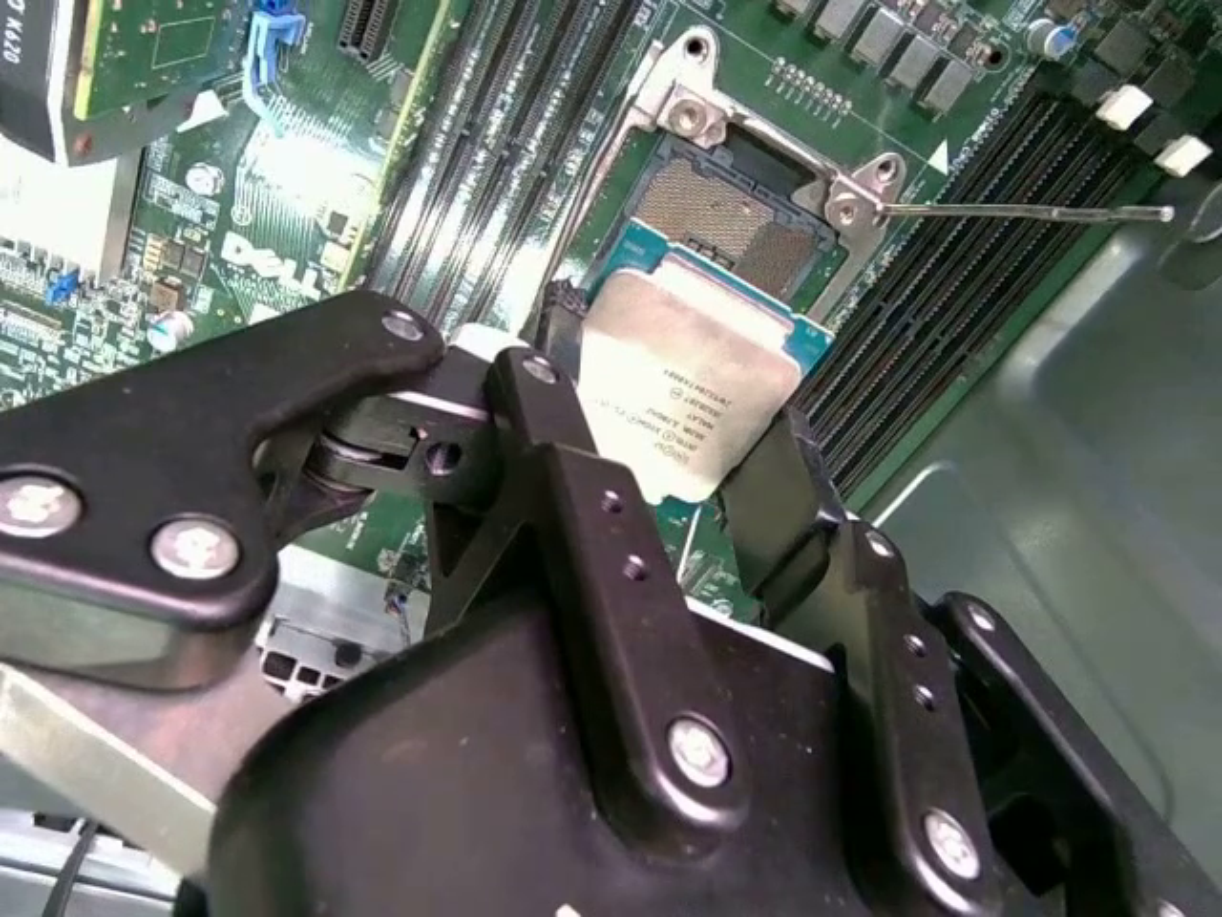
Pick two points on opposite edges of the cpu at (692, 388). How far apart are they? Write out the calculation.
Real span ≈ 4.2 cm
Opposite edges: (582, 322), (764, 431)
Span in pixels = √((764 − 582)² + (431 − 322)²) = 212 px
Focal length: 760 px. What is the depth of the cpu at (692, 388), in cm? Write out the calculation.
Distance = focal length × real span ÷ span in pixels = 760 × 4.2 ÷ 212 = 15.1 cm
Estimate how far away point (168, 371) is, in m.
0.076
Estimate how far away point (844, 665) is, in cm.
9.7
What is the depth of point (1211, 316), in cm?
16.9
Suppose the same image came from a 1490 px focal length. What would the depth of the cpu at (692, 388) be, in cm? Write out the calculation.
Distance = focal length × real span ÷ span in pixels = 1490 × 4.2 ÷ 212 = 29.5 cm
